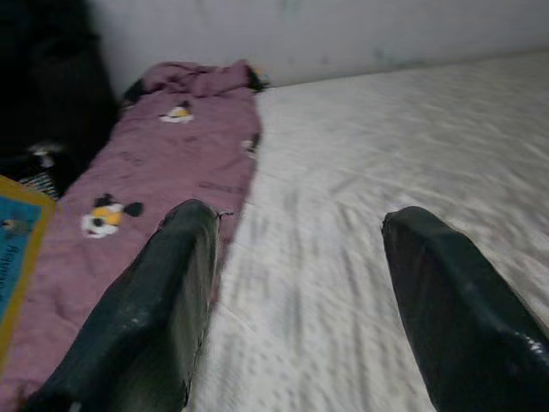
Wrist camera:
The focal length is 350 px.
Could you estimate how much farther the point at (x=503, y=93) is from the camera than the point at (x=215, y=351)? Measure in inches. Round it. 20
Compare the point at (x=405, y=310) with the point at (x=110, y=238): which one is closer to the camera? point at (x=405, y=310)
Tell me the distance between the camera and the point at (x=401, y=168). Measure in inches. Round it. 27
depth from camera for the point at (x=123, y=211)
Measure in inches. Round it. 27
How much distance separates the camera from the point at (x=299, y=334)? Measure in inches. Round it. 17
